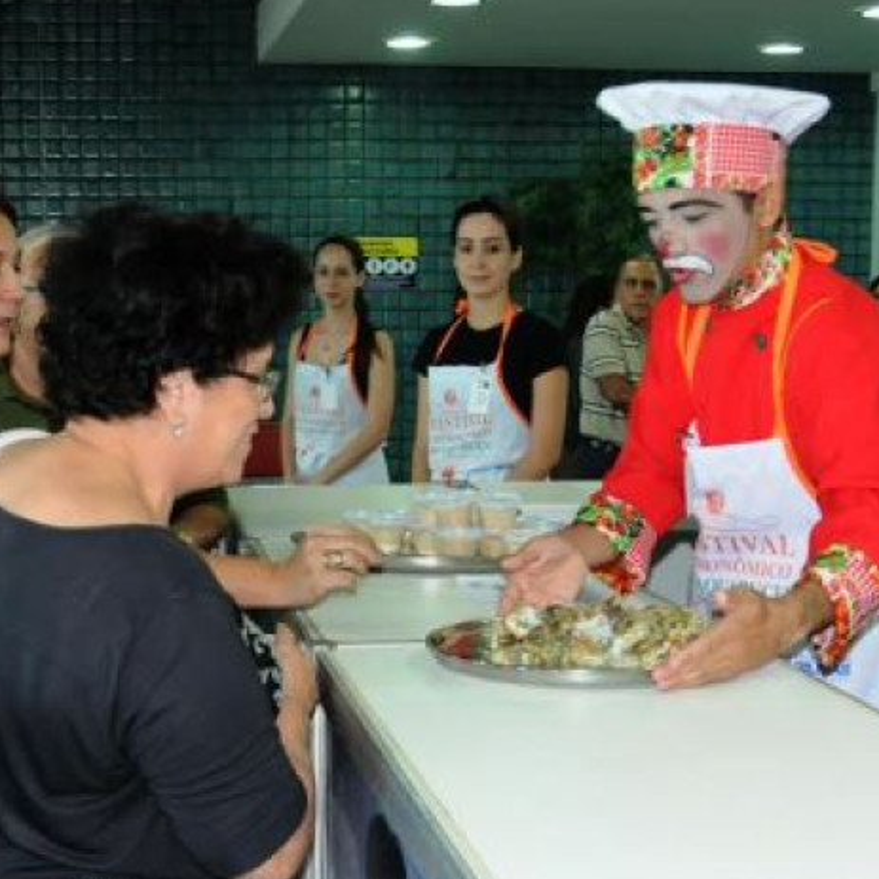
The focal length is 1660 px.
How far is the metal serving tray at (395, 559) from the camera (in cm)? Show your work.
Edge pixels: (291, 543), (501, 570)
Real size: about 35.8 cm
Size in the image = sqrt((501 - 291)^2 + (570 - 543)^2) = 212 px
Depth = focal length * real size / size in the image = 1660 * 35.8 / 212 = 280.3 cm
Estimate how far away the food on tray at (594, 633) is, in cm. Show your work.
Edge pixels: (482, 627), (699, 633)
Real size: about 25.8 cm
Size in the image = sqrt((699 - 482)^2 + (633 - 627)^2) = 217 px
Depth = focal length * real size / size in the image = 1660 * 25.8 / 217 = 197.4 cm
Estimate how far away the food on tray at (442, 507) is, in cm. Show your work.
Edge pixels: (416, 507), (476, 507)
Real size: about 10.8 cm
Size in the image = 476 - 416 = 60 px
Depth = focal length * real size / size in the image = 1660 * 10.8 / 60 = 298.8 cm
